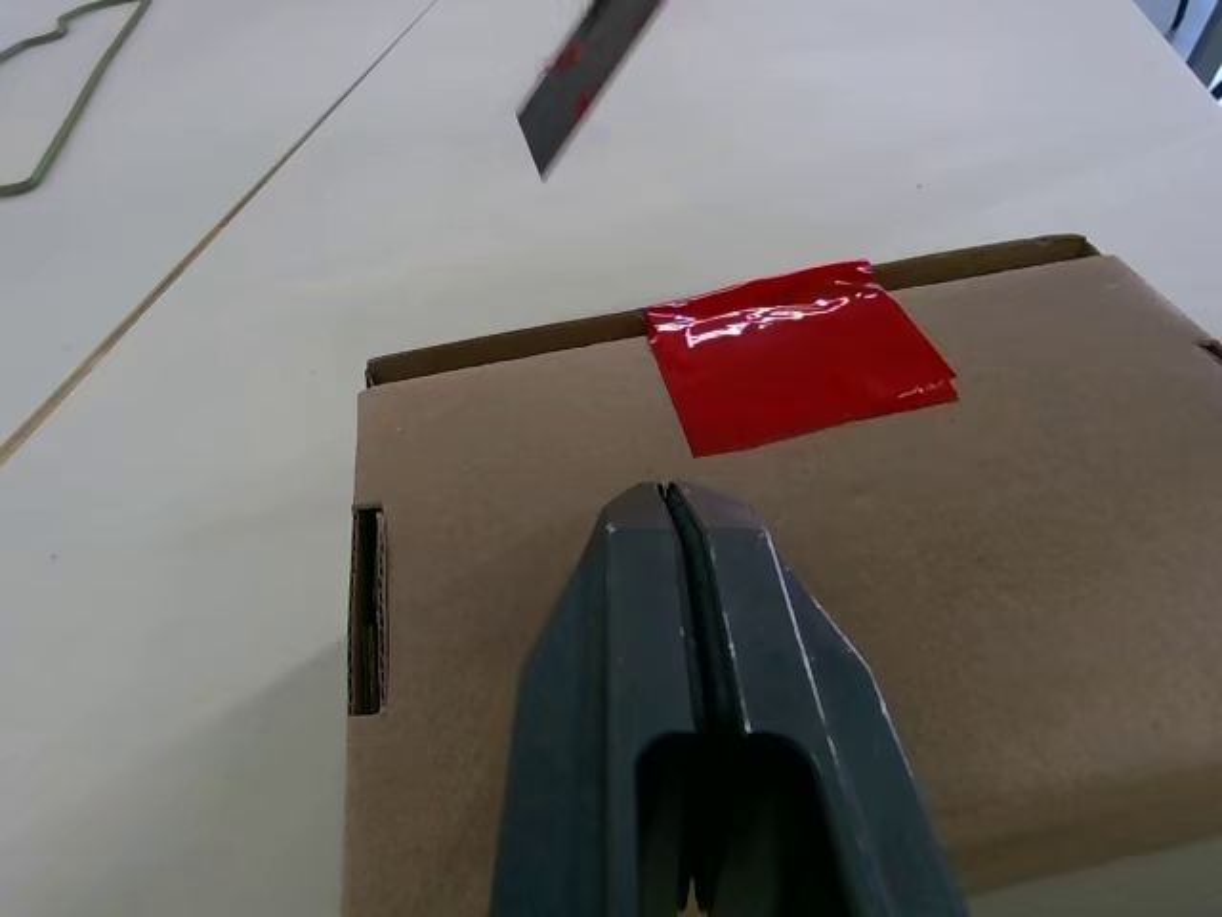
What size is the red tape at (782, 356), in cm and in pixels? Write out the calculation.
Physical size ~ 4.3 cm
Edges: (667, 384), (914, 326)
Apparent size = sqrt((914 - 667)**2 + (384 - 326)**2) = 254 px
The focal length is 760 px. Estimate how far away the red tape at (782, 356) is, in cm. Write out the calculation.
Depth = focal length * physical size / apparent size = 760 * 4.3 / 254 = 12.9 cm
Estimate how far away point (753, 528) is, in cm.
8.1
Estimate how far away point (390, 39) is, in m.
0.396
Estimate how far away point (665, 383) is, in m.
0.121
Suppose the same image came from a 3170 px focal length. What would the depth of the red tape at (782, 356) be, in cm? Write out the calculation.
Depth = focal length * physical size / apparent size = 3170 * 4.3 / 254 = 53.7 cm
